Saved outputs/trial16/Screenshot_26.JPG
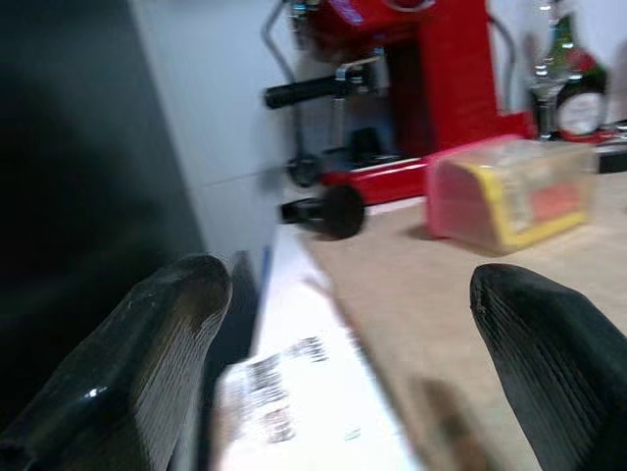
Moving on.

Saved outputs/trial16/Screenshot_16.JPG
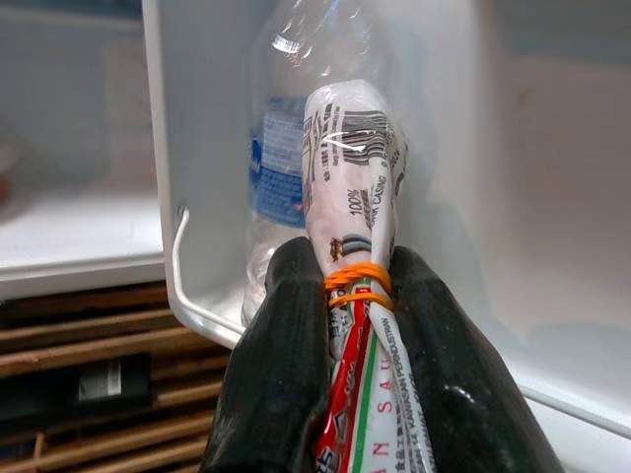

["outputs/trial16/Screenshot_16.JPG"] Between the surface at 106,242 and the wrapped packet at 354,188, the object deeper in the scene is the surface at 106,242.
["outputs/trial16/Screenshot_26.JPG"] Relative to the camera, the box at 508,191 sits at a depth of 24.9 cm.
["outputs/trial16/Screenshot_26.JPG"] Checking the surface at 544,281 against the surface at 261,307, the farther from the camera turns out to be the surface at 261,307.
